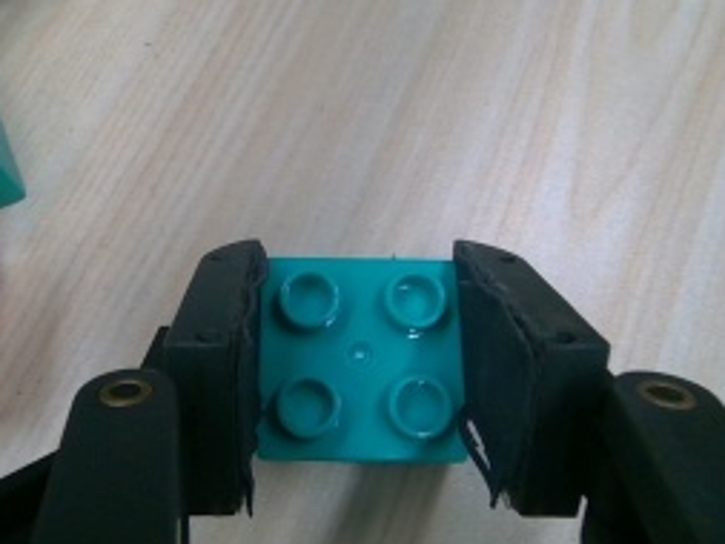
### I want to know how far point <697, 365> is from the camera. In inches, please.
About 4.9 inches.

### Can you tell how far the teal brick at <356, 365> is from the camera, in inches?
About 3.7 inches.

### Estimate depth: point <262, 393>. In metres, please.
About 0.090 metres.

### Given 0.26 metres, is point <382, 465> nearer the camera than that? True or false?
True.

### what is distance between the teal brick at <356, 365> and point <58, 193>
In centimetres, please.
About 7.2 centimetres.

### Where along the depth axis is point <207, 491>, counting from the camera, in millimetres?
About 77 millimetres.

